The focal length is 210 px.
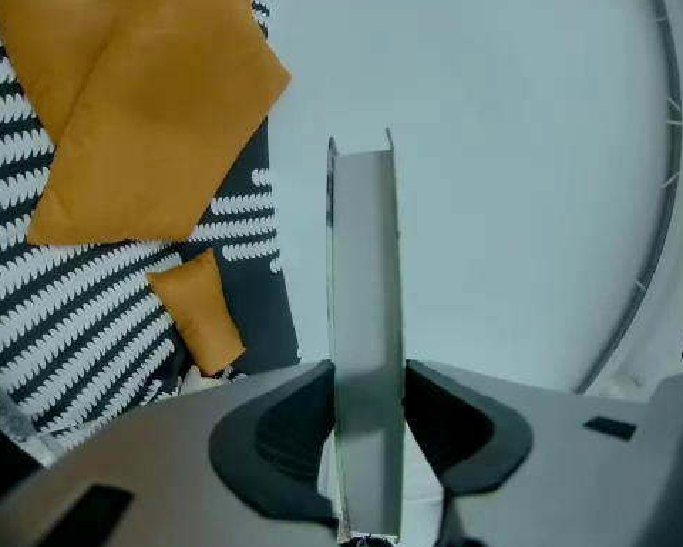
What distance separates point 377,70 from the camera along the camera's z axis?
429mm

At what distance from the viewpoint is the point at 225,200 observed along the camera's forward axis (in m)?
0.537

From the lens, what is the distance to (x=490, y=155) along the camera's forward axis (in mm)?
497

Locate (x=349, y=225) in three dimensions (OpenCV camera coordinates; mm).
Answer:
(4, -26, 115)

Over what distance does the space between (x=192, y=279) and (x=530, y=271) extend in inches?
44.64

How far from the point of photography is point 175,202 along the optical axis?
407mm

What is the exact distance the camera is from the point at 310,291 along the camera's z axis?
2.430ft

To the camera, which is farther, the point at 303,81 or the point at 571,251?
the point at 571,251

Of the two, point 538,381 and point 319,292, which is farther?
point 538,381

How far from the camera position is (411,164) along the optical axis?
537 mm

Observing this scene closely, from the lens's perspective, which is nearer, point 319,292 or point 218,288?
point 218,288

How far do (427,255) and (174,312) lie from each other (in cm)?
75.9

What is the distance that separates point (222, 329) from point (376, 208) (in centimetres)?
67.6

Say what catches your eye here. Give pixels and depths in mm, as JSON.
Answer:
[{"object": "book", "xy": [366, 322], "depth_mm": 112}]

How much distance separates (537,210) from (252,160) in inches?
36.41

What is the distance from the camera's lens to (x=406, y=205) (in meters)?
0.591

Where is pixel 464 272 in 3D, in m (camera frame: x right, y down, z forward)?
(0.427, 0.002, 0.674)

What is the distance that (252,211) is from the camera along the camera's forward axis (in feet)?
1.876
